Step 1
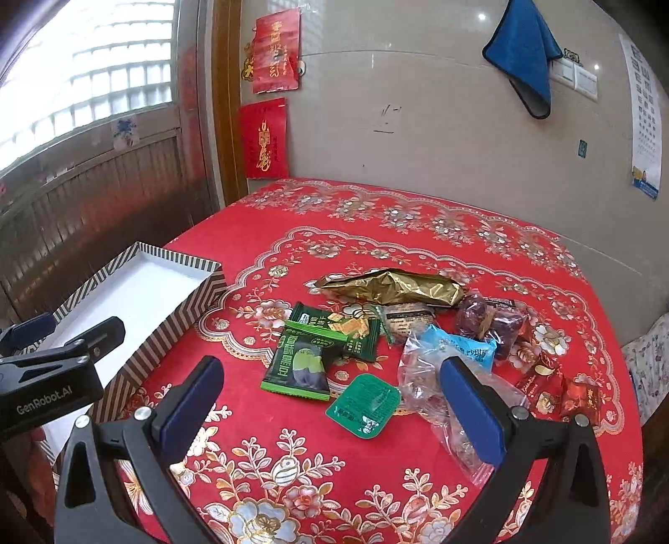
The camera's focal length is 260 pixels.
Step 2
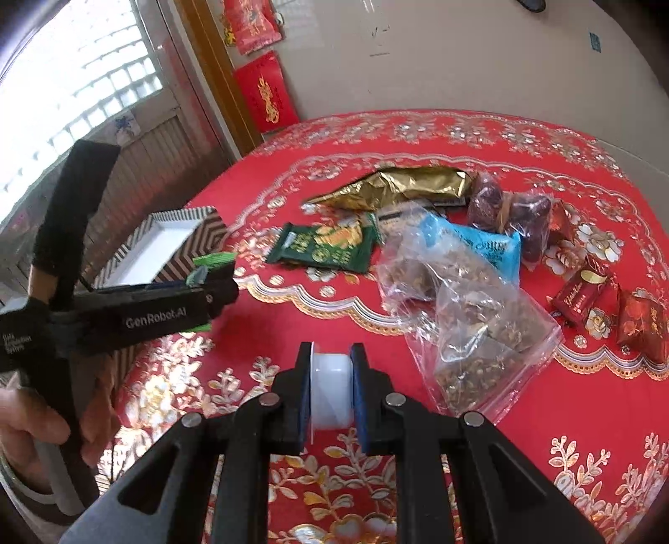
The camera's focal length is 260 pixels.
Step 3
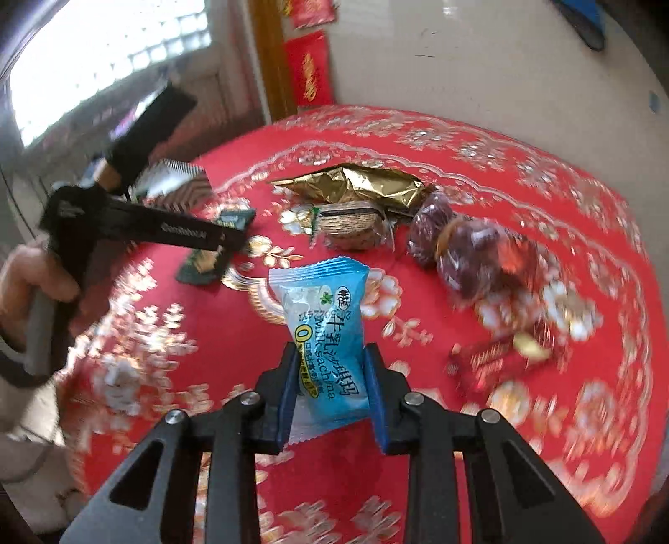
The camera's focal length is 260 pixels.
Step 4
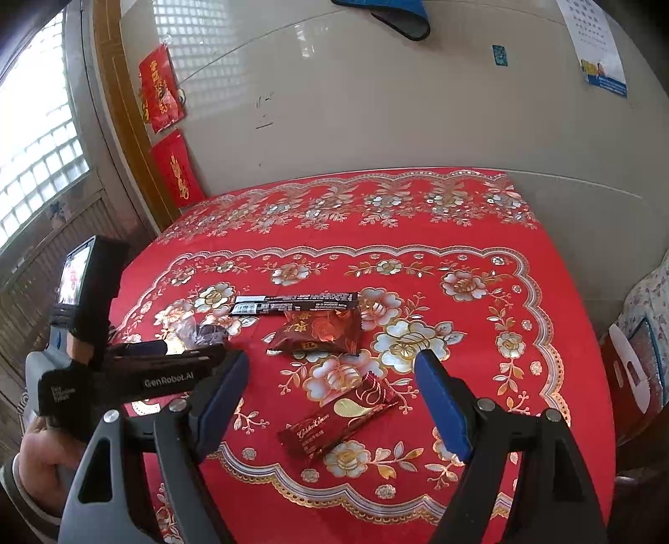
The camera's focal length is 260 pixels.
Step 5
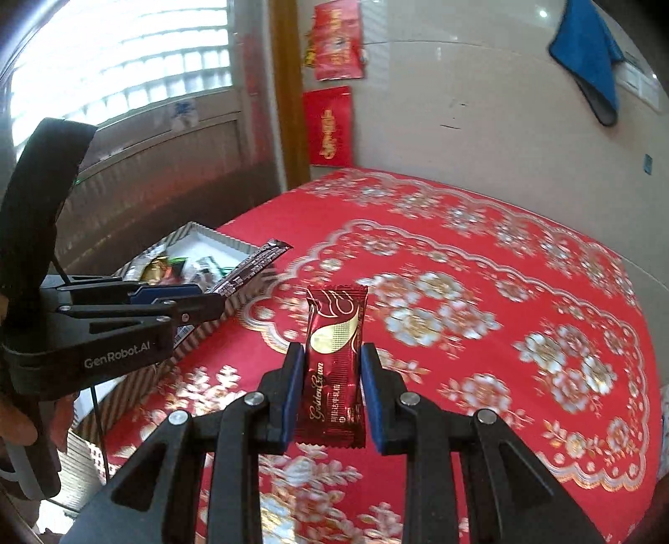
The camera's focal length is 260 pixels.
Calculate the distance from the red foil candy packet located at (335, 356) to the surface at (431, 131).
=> 64.4 cm
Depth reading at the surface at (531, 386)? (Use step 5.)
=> 18.3 cm
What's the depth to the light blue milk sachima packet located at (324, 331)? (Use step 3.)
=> 10.7 cm
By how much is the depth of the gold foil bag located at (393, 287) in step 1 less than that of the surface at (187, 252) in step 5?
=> 11.1 cm
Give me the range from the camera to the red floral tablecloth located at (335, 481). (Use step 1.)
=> 14.9 cm
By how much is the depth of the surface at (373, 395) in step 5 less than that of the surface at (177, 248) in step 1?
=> 33.0 cm
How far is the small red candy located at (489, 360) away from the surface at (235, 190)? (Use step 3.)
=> 33.9 cm
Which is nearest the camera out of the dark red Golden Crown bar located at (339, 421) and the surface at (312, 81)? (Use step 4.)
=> The dark red Golden Crown bar located at (339, 421)
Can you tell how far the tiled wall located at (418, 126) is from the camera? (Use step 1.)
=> 53.8 cm
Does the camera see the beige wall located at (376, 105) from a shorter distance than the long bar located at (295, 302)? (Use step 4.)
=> No
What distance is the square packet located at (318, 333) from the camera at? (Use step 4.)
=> 20.8 cm
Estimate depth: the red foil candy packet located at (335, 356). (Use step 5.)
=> 11.7 cm
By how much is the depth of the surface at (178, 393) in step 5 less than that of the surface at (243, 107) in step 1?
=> 44.8 cm
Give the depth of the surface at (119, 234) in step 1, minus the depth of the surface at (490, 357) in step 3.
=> 34.7 cm
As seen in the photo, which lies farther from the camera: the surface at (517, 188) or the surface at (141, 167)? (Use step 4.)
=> The surface at (141, 167)
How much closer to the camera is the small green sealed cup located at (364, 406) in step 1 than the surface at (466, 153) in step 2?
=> 11.4 cm
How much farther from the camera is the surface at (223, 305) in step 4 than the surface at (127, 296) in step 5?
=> 16.7 cm
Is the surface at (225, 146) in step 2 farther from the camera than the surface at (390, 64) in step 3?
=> Yes
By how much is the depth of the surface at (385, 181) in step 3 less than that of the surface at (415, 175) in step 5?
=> 42.4 cm
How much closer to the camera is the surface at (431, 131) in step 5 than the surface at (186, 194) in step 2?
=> 10.5 cm
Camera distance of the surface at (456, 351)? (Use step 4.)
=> 18.5 cm
